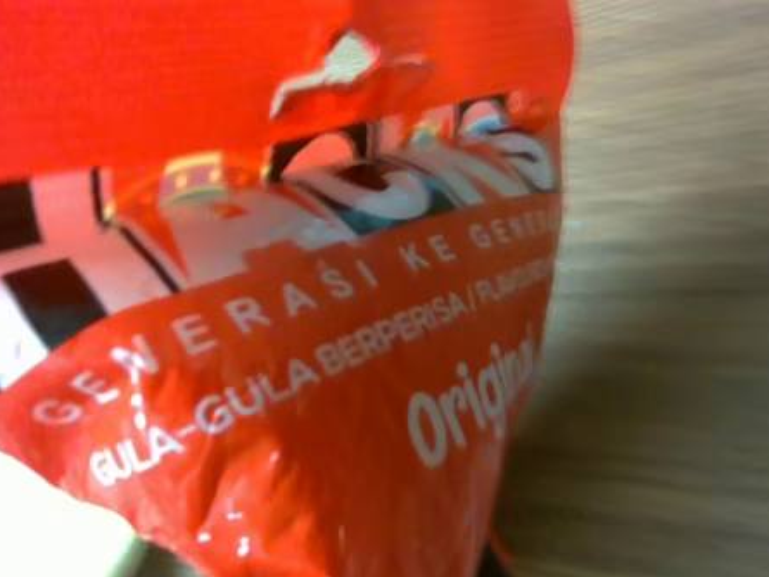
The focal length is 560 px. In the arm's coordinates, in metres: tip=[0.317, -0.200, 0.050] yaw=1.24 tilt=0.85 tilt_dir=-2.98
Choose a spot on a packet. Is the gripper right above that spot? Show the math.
Packet: at (194, 221)
Going straight down, the gripper lands at: (372, 511)
Gap right in the picture ≈ 0.000 m
Gap up in the picture ≈ 0.035 m
Picture right, in the arm's axes = (cos(yaw), sin(yaw)) = (cos(1.24), sin(1.24)) = (0.325, 0.946)
Picture up, in the arm's axes = (-sin(yaw), cos(yaw)) = (-0.946, 0.325)
Move = gap right × picture right + gap up × picture up = 0.000 × (0.325, 0.946) + 0.035 × (-0.946, 0.325) = (-0.033, 0.011) m
Target = tip + move = (0.317, -0.200) + (-0.033, 0.011) = (0.284, -0.189) m
Distance to move = √((-0.033)² + 0.011²) = 0.035 m
Lined up (within 0.02 m)? 0.035 ≥ 0.02, so no
